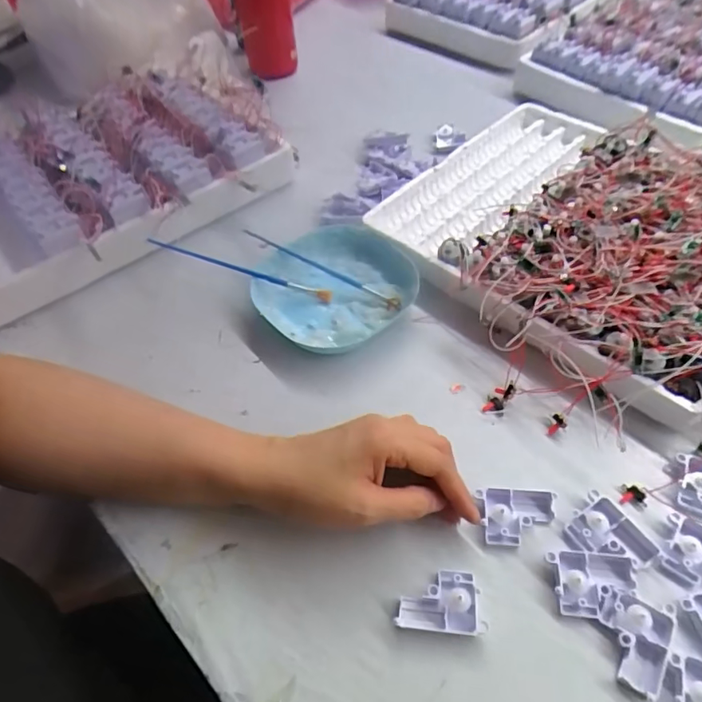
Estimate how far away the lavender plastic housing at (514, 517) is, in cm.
33.8
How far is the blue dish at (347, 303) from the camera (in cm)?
46.6
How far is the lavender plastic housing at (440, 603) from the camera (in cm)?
31.0
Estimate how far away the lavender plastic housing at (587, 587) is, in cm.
31.2
